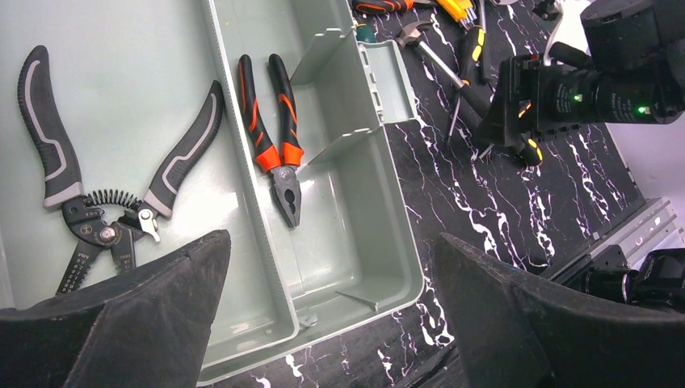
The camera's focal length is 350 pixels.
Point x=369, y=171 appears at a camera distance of 35.4 centimetres.
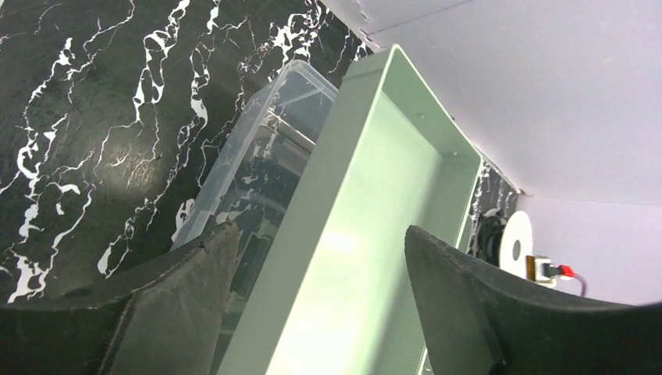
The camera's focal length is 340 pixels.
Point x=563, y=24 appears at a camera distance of 41.7 centimetres.
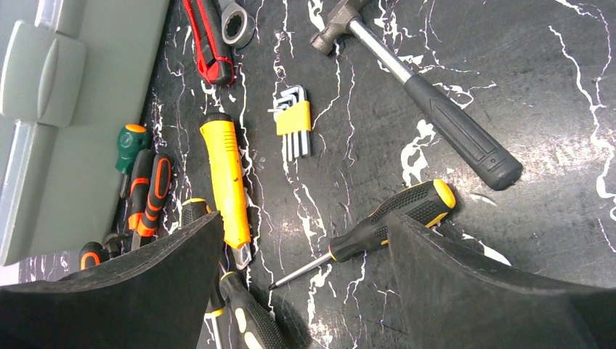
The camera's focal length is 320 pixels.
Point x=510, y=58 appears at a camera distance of 17.2 centimetres.
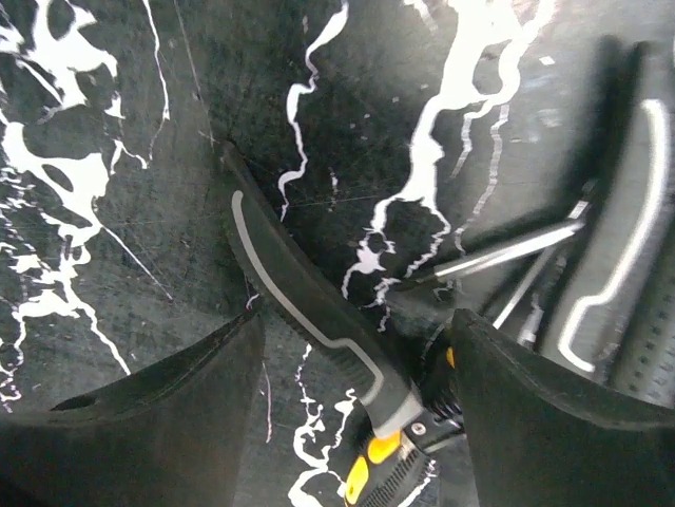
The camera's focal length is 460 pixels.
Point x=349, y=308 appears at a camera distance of 13.8 centimetres.
